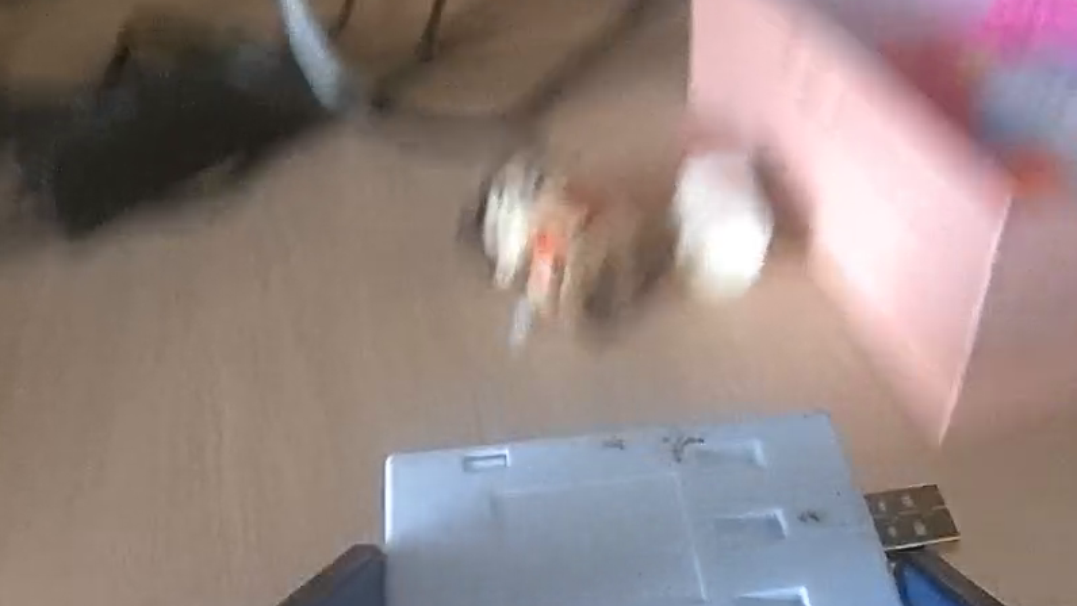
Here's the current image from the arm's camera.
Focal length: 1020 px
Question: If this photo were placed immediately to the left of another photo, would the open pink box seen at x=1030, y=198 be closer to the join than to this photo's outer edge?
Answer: yes

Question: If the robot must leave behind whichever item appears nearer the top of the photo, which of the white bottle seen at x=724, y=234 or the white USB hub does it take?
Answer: the white USB hub

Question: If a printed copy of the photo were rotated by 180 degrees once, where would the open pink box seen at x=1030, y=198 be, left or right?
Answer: left

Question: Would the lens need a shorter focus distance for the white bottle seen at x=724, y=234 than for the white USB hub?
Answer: no

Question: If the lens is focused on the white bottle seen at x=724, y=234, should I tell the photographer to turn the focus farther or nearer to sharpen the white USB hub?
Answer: nearer

